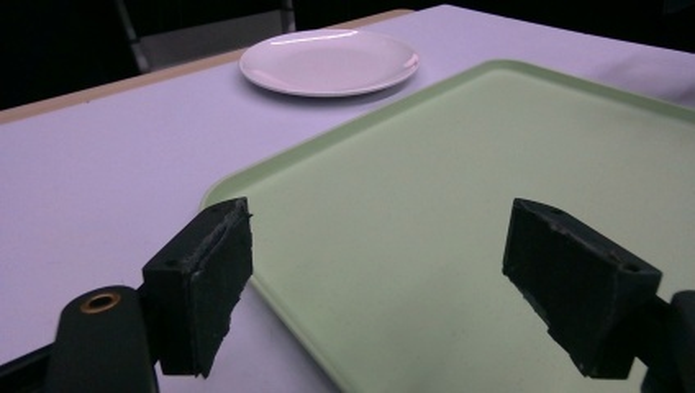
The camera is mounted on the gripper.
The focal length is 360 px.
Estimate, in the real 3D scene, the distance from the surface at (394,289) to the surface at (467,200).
92 mm

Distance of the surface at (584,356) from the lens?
73 mm

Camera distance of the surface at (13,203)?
251 mm

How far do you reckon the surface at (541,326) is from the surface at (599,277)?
128 mm

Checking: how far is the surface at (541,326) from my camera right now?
178 mm

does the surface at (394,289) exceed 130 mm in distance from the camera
yes

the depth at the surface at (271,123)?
330 mm

